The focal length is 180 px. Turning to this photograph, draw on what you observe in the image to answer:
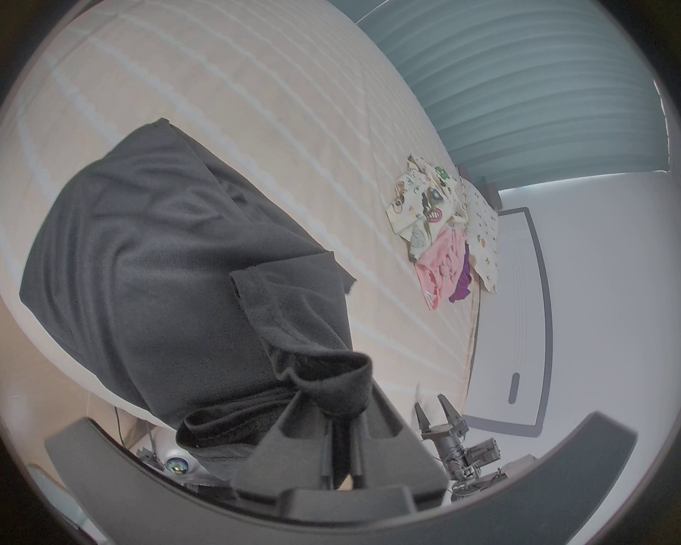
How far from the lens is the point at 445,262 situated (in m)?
0.440

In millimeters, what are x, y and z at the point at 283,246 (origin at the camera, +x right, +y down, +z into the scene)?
(-54, -25, 172)

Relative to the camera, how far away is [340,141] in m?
0.268

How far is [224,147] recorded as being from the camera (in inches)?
5.85

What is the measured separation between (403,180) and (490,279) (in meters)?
0.953

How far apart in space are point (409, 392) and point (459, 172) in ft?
5.474

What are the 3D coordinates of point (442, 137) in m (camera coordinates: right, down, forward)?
(0.818, -1.080, 1.146)

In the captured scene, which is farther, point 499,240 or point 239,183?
point 499,240

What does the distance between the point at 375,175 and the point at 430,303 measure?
1.080 ft

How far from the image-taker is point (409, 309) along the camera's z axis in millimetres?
372

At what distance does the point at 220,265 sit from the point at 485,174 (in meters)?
1.975

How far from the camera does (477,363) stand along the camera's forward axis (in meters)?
0.784

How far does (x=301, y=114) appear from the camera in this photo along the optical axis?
21.6cm

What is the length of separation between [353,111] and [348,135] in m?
0.085

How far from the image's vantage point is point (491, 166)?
1.156 m

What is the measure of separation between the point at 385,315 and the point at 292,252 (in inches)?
8.17

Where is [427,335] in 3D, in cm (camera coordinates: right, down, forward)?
(22.4, 16.0, 43.2)

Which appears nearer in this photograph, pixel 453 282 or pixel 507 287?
pixel 453 282

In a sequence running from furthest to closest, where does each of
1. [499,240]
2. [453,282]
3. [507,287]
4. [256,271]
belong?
[499,240]
[507,287]
[453,282]
[256,271]

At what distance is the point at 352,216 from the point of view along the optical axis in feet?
0.891

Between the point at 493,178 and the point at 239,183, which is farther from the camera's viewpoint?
the point at 493,178

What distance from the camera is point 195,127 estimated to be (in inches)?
4.91

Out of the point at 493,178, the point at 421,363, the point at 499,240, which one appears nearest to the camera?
the point at 421,363
